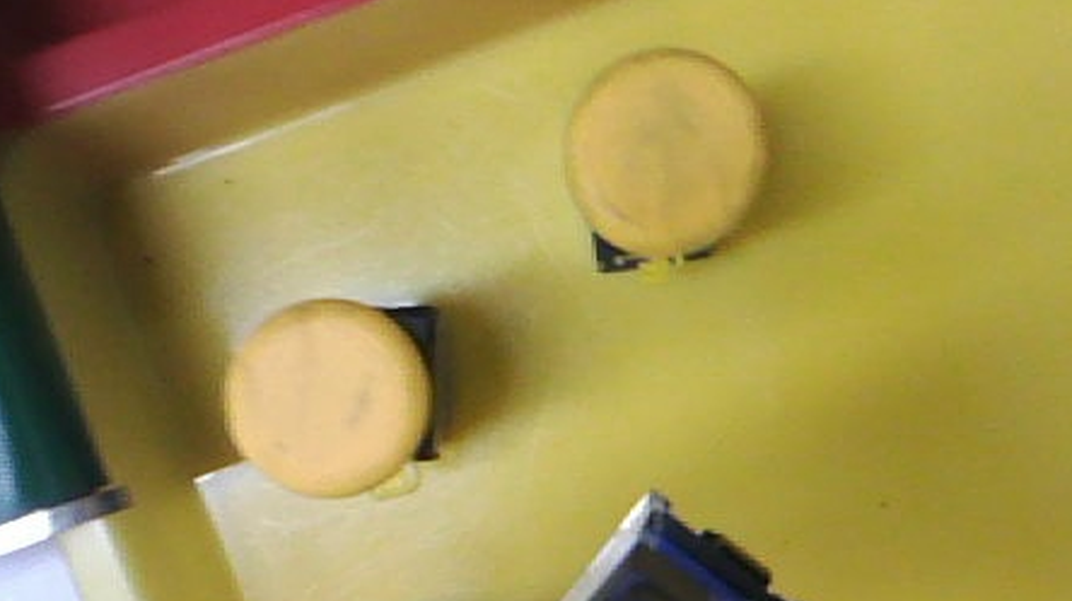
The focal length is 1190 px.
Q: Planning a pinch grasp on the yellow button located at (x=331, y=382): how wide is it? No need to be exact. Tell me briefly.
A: About 36 mm, judging by the image.
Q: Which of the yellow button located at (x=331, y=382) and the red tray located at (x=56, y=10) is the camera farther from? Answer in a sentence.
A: The red tray lies farther out.
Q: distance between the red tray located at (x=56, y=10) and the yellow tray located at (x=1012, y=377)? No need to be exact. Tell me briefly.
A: About 246 mm apart.
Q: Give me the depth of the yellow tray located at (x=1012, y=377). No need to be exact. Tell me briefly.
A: Estimated at 294 mm.
